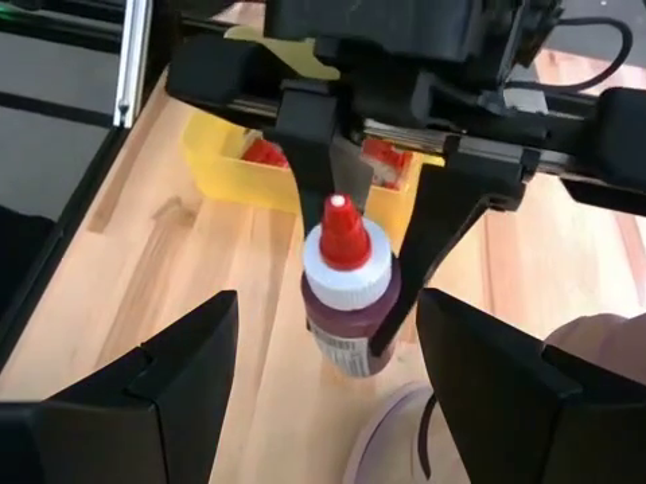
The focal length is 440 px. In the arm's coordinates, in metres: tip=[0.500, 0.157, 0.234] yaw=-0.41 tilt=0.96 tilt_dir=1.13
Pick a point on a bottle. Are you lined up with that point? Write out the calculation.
Bottle: at (347, 291)
Where the gripper would land if it went straight down: (298, 457)
Error right in the picture ≈ 0.004 m
Error up in the picture ≈ 0.013 m
Picture right, in the arm's axes = (cos(yaw), sin(yaw)) = (cos(-0.41), sin(-0.41)) = (0.917, -0.399)
Picture up, in the arm's axes = (-sin(yaw), cos(yaw)) = (0.399, 0.917)
Move = error right · picture right + error up · picture up = 0.004 · (0.917, -0.399) + 0.013 · (0.399, 0.917) = (0.009, 0.010) m
Target = tip + move = (0.500, 0.157) + (0.009, 0.010) = (0.509, 0.167) m
Distance to move = √(0.009² + 0.010²) = 0.013 m
Lined up (within 0.02 m)? 0.013 < 0.02, so yes
